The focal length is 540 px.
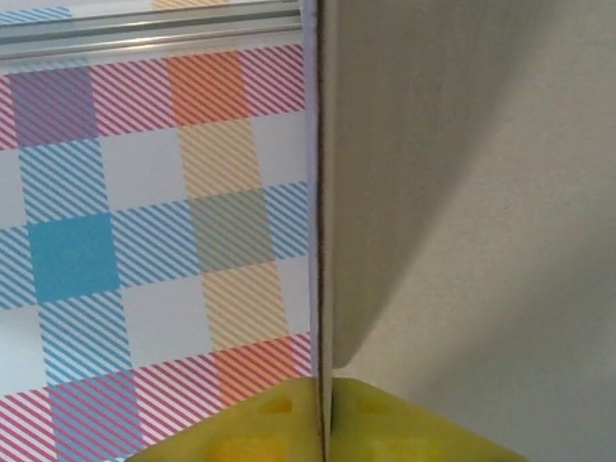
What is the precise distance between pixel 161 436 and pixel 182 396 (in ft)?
0.154

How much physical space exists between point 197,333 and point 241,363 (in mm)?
59

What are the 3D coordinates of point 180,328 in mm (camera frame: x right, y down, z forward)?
(-142, 107, 600)

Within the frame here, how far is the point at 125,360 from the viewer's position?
587 mm

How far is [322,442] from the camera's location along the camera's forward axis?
2.79 inches

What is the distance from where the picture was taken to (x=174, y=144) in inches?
24.48

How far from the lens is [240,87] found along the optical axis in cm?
64.2

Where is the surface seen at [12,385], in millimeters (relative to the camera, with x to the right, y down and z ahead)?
(-308, 161, 566)

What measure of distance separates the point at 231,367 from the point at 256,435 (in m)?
0.550

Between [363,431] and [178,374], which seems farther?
[178,374]

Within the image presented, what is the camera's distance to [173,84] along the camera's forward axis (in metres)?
0.629

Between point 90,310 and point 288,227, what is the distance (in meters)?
0.237

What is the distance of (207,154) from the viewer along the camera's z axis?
2.056 ft

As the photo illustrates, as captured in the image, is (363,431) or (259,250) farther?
(259,250)

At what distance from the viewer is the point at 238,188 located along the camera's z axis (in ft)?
2.061

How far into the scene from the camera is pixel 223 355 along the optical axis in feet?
1.982

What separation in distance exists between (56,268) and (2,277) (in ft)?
0.182

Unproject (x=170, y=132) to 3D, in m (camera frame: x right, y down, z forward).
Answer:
(-0.161, -0.116, 0.623)

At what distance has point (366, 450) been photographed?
0.072 m

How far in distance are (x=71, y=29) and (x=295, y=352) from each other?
1.462 ft

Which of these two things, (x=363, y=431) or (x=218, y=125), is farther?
(x=218, y=125)
